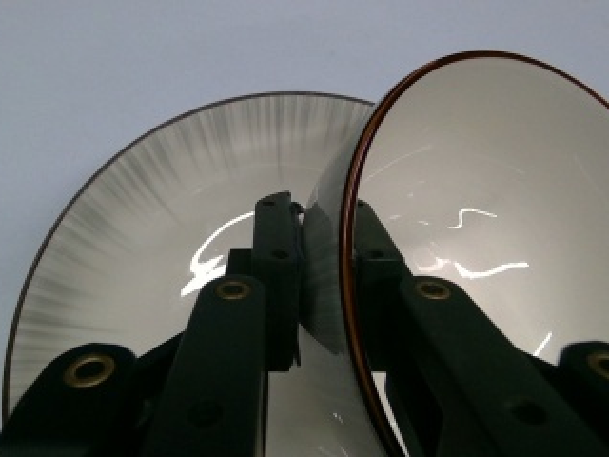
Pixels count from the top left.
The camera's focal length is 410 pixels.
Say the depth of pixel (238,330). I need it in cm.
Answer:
6.3
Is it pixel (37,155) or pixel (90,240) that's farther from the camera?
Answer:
pixel (37,155)
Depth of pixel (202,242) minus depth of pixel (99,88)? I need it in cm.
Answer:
-2.6
